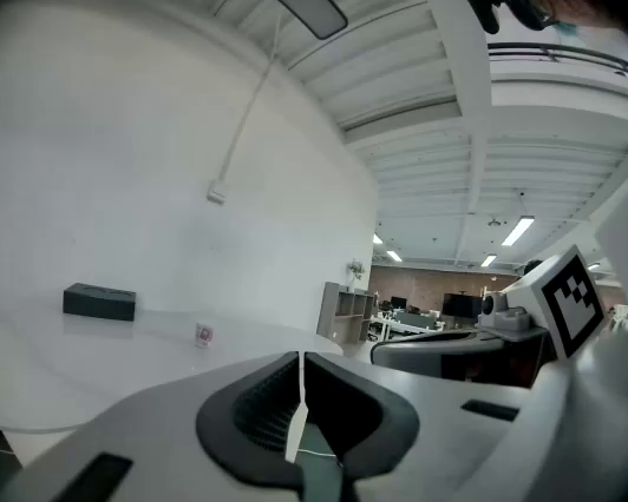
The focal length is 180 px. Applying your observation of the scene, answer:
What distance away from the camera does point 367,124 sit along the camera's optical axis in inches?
60.28

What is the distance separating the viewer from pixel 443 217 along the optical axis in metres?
2.837

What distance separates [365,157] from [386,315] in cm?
308.3

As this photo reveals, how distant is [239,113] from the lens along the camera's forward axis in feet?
2.646

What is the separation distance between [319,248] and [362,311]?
0.866 meters

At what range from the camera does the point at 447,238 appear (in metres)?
3.526

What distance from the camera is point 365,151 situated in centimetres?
191.7

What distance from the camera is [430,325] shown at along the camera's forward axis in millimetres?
2916

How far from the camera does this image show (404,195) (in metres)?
2.581

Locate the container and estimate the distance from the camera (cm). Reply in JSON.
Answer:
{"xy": [204, 335], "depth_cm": 40.6}

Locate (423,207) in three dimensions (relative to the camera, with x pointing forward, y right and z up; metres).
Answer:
(2.762, 1.834, 0.745)

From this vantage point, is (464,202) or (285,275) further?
(464,202)

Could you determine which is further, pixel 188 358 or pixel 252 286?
pixel 252 286

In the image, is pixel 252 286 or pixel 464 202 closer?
pixel 252 286

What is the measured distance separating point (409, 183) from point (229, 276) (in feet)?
8.271

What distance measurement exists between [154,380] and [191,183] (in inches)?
28.95

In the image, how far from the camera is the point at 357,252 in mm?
1853

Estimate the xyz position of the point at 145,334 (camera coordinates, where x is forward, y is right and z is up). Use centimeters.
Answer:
(35.7, -48.4, -23.3)
